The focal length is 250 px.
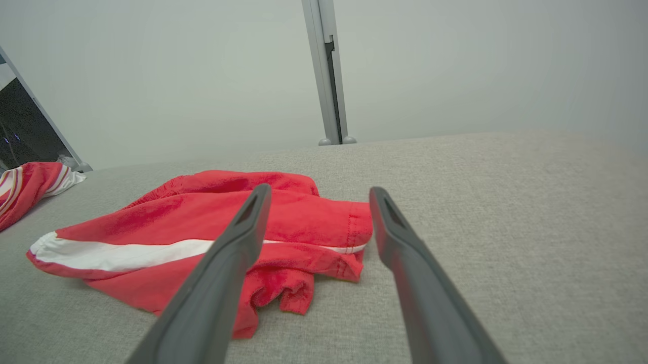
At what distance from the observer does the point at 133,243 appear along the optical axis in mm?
218

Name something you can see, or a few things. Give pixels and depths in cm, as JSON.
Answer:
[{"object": "red garment", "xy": [202, 228], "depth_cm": 22.7}]

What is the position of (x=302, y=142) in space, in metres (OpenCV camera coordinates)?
(-0.060, -0.108, 0.729)

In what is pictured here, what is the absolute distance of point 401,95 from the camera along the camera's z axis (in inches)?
23.90

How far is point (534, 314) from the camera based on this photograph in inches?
6.00

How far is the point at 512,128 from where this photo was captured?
60.1 cm

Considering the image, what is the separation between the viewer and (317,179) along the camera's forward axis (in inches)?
12.42

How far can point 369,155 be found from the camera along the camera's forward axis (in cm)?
35.8

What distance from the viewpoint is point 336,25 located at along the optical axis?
21.54 inches

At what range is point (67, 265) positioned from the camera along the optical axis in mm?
205

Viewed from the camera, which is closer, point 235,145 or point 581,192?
point 581,192

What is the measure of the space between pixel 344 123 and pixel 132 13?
60.5 centimetres

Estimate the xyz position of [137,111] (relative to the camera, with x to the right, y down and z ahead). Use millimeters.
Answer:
(-581, -211, 761)

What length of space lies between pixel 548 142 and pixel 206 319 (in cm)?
42.7

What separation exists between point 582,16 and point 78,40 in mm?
1229

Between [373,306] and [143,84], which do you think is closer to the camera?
[373,306]

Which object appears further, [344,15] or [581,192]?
[344,15]

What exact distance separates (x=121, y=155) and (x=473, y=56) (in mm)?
1136
